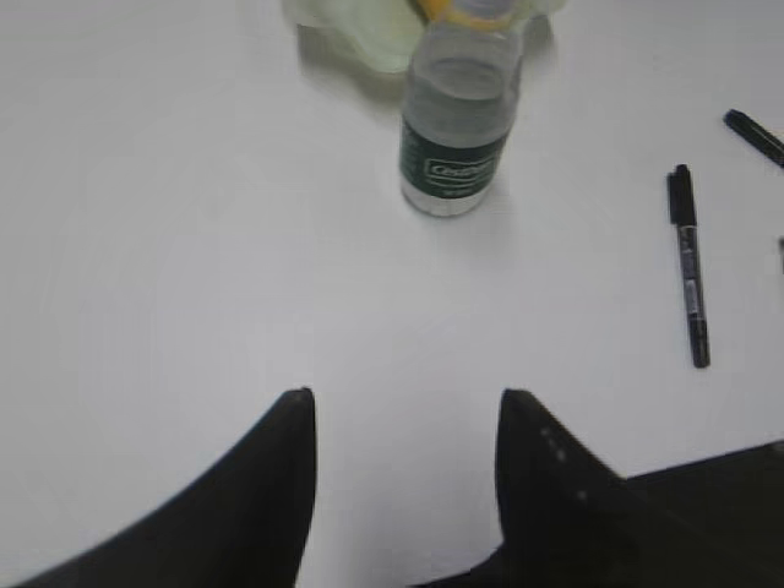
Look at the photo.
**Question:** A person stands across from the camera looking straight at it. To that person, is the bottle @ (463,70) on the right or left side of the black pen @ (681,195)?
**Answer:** Right.

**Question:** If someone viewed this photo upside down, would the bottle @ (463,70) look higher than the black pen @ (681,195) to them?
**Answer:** No.

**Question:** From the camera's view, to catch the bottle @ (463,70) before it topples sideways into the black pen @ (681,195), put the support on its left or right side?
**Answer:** Right.

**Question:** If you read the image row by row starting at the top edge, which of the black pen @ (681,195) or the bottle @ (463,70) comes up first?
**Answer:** The bottle.

